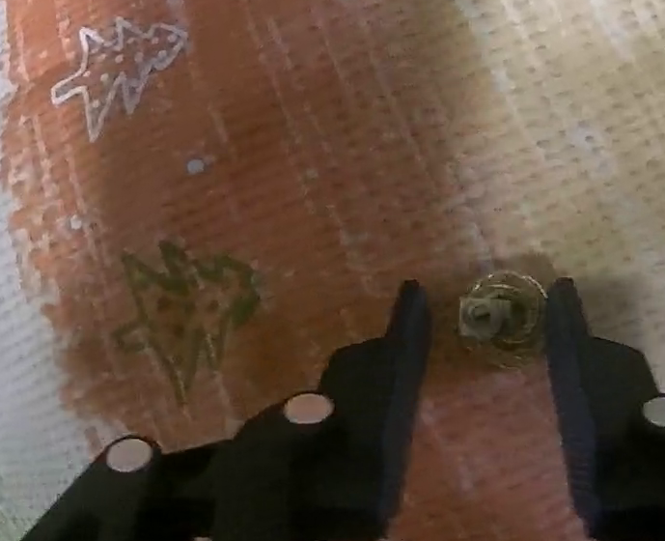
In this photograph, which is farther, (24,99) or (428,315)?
(24,99)

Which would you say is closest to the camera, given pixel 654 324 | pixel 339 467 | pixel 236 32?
pixel 339 467

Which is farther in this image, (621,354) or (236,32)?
(236,32)

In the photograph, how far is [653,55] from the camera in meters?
0.113

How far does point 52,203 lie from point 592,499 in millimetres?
144

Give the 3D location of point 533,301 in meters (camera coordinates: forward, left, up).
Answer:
(0.118, -0.041, -0.007)

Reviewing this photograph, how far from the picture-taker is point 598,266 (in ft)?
0.378

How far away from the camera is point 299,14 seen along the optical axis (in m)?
0.135

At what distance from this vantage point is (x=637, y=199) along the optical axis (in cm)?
11.3

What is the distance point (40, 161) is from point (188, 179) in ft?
0.167

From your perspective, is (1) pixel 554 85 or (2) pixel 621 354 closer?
(2) pixel 621 354

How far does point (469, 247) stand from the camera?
12.3 cm

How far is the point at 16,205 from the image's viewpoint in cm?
15.3

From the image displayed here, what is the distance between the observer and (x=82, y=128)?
149 millimetres

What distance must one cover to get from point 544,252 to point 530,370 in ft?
0.083

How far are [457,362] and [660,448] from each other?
0.186 ft

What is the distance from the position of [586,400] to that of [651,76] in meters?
0.079

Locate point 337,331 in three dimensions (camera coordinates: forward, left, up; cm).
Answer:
(12.9, -0.1, -1.3)

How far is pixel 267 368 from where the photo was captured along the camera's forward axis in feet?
0.434

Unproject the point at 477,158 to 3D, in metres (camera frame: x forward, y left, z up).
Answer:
(0.123, -0.031, 0.024)

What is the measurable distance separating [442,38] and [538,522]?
4.38 inches

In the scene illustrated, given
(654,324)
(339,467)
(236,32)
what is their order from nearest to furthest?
(339,467) → (654,324) → (236,32)

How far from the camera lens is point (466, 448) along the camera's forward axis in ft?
0.396
